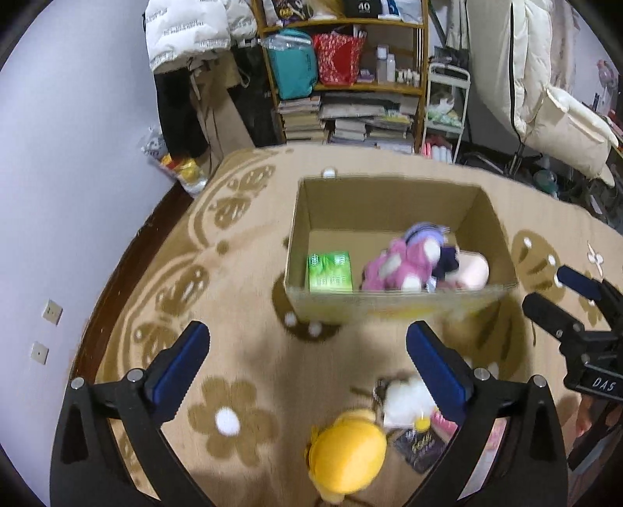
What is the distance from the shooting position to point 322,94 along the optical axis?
0.925 meters

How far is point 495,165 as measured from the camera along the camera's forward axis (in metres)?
0.901

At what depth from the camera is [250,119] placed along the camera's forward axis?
1021 millimetres

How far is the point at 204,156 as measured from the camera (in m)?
0.990

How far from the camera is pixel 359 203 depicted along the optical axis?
0.299 m

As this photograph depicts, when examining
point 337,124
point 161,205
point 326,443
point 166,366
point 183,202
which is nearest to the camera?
point 166,366

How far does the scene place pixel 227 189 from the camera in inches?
19.48

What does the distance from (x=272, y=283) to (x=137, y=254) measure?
1.041 m

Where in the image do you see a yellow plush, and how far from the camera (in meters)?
(345,454), 0.164 meters

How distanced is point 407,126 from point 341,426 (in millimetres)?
1160

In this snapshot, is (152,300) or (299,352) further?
(152,300)

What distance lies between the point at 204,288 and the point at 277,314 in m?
0.125

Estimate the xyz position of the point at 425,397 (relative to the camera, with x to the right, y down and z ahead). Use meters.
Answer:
(0.112, 0.137, 0.181)

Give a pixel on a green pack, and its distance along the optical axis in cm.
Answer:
(330, 270), 28.8 cm

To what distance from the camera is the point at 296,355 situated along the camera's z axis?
0.273 m

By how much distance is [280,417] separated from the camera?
22.9 centimetres

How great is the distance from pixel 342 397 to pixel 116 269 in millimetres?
1143

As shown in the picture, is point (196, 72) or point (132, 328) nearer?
point (132, 328)

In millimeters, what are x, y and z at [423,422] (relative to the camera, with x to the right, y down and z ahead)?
(109, 160, 168)
